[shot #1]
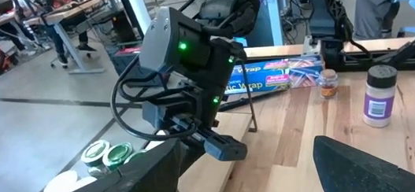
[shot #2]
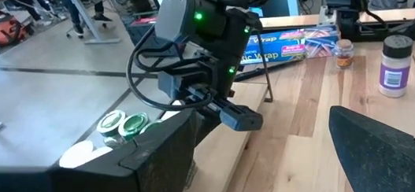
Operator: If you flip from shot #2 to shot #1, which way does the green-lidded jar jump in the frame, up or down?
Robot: down
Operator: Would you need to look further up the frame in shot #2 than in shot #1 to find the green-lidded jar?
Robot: yes
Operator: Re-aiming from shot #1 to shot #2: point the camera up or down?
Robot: down
